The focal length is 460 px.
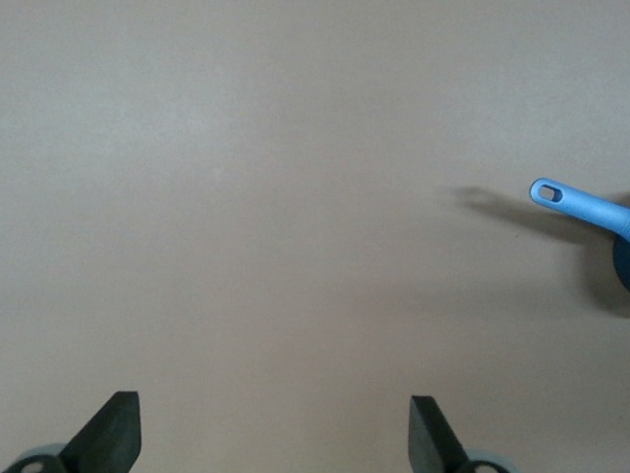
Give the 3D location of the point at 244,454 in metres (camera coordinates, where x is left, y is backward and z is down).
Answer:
(0.105, -0.663, 0.322)

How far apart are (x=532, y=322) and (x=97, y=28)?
0.699 meters

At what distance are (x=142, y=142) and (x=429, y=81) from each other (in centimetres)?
38.1

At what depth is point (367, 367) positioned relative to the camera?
64.8cm

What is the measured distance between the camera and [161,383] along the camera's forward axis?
64.5 centimetres

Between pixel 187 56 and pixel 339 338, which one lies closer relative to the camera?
pixel 187 56

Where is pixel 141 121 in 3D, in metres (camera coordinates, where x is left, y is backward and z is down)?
(0.226, -0.593, -0.150)

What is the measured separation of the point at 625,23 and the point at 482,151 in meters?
0.234

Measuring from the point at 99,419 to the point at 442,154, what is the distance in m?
0.557

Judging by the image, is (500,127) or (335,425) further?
(335,425)

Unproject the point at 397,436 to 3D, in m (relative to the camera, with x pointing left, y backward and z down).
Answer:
(-0.121, -0.662, 0.293)

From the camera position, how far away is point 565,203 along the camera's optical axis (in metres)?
0.526

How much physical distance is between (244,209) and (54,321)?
0.312m

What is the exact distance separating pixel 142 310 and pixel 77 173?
0.204 m

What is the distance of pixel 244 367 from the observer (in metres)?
0.644

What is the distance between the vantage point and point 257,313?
63.4 centimetres

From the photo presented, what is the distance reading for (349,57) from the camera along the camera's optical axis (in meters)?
0.589

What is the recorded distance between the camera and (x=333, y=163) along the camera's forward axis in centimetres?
60.6

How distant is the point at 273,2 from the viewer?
0.577 metres

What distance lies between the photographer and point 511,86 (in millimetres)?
599

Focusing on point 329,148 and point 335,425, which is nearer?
point 329,148
